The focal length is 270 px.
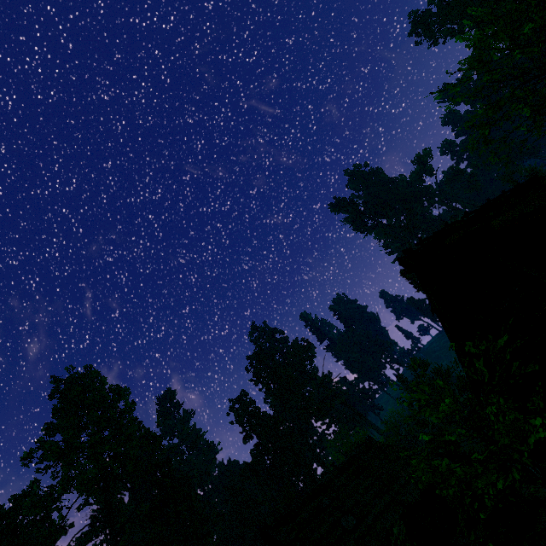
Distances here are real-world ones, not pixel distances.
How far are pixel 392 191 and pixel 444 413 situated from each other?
83.2m

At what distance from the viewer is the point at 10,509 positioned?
41562mm

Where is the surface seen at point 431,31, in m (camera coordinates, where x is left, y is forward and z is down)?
(-37.14, 64.06, -56.56)

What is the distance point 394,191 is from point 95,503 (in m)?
102

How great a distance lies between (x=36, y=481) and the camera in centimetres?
4356

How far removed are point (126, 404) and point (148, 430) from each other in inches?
313

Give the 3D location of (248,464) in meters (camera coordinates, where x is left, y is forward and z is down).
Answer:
(4.74, 53.25, 37.36)

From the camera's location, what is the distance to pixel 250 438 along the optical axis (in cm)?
6116

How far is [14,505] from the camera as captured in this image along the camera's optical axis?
136ft

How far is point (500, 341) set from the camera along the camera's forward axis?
23.5 ft

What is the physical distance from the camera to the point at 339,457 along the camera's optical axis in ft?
192

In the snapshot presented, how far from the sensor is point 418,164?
7675 centimetres

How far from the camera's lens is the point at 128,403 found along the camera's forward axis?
163 ft

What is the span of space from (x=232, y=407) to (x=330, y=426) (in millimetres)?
26040

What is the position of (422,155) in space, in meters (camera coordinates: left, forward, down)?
(-41.17, 75.06, -32.25)

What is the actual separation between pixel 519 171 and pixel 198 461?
104 meters

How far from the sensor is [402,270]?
167ft

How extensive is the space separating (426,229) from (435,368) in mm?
45889
